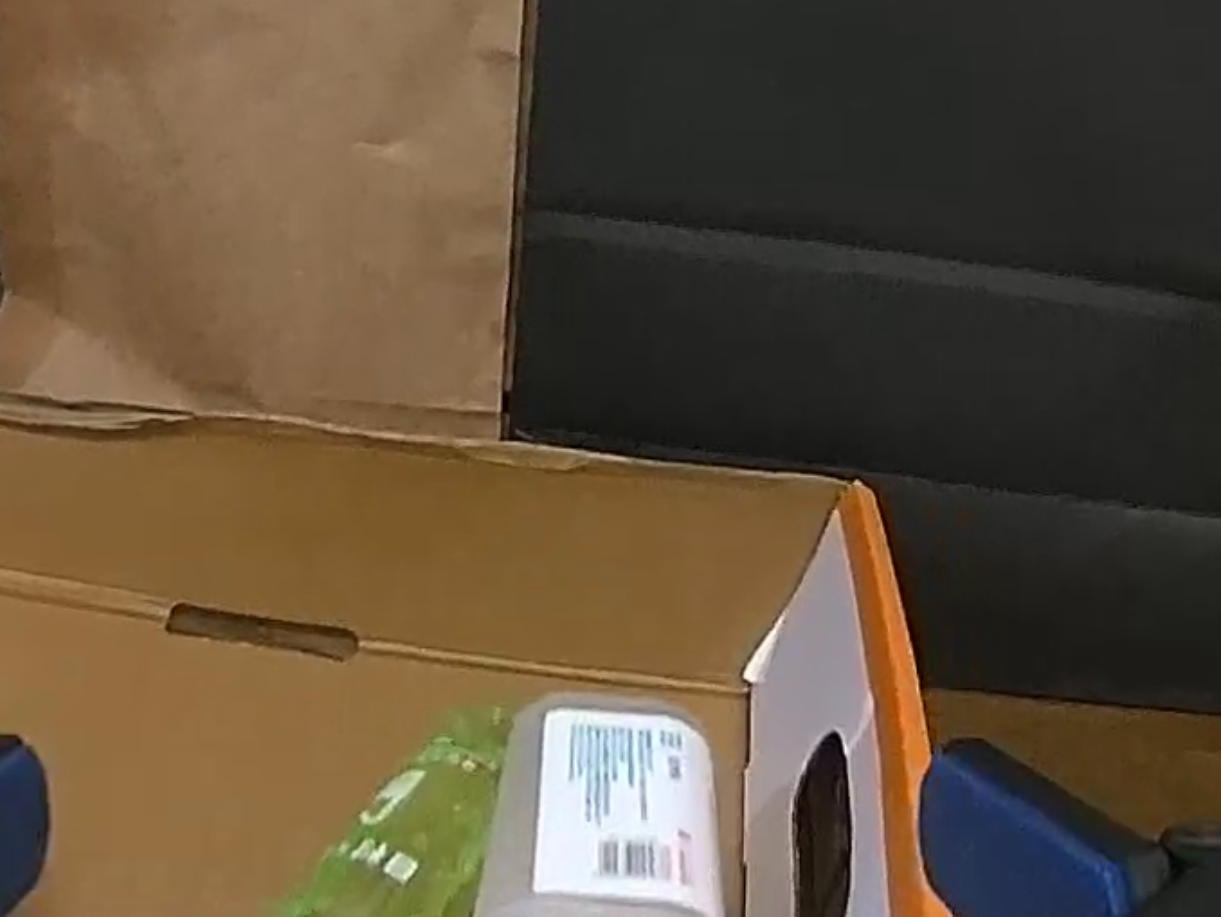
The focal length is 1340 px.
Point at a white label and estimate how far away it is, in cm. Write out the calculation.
Position in the image: (629, 779)
Edges: (539, 809), (713, 821)
Span in the image = √((713 - 539)² + (821 - 809)²) = 174 px
Actual span ≈ 3.0 cm
Depth = focal length · actual span / span in the image = 1340 · 3.0 / 174 = 23.1 cm
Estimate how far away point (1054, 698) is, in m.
0.373
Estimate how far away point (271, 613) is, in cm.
38.6
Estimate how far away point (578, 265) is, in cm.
36.3
